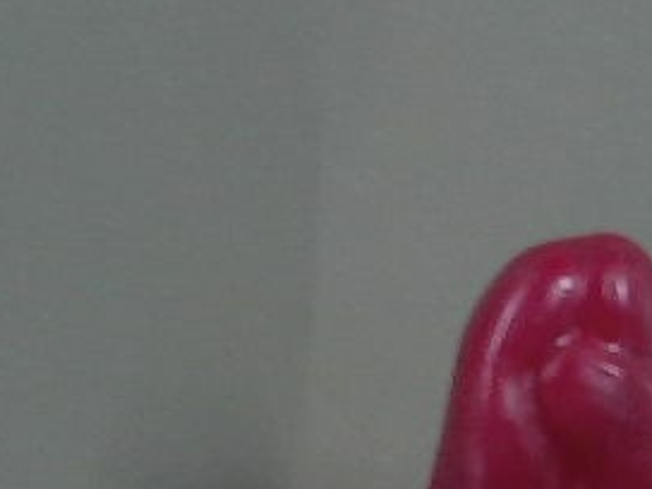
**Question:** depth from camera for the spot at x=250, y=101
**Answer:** From the viewpoint of this photo, the spot at x=250, y=101 is 23.5 cm away.

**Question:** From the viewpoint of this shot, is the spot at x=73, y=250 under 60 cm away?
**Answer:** Yes

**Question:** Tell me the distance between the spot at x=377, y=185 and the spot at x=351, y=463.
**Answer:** A string stretched from the spot at x=377, y=185 to the spot at x=351, y=463 would measure 5.8 cm.

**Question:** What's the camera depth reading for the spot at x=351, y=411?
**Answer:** The range from the camera to the spot at x=351, y=411 is 23.2 cm.

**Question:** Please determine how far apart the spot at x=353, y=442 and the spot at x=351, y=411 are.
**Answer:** The distance of the spot at x=353, y=442 from the spot at x=351, y=411 is about 0.7 cm.

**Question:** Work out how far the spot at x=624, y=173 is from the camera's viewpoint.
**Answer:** The spot at x=624, y=173 has a depth from the camera of 22.9 cm.

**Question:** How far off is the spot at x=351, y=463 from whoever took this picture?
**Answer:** The spot at x=351, y=463 sits 23.1 cm from the camera.

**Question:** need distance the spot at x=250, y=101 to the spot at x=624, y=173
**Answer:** As the crow flies, the spot at x=250, y=101 to the spot at x=624, y=173 is 7.9 cm.

